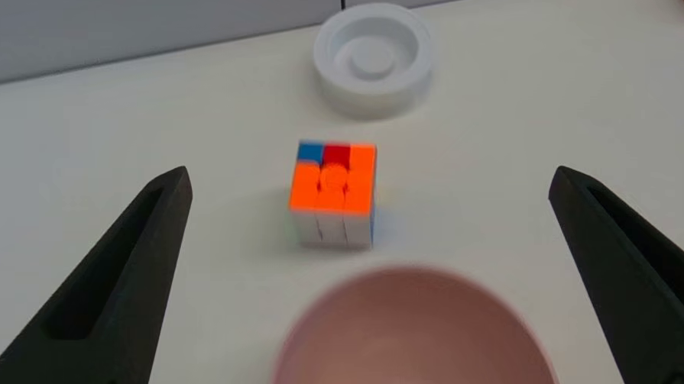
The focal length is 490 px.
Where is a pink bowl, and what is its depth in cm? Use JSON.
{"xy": [416, 371], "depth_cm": 31.5}
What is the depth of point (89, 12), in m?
0.437
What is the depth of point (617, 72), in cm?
44.2
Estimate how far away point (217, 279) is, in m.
0.366
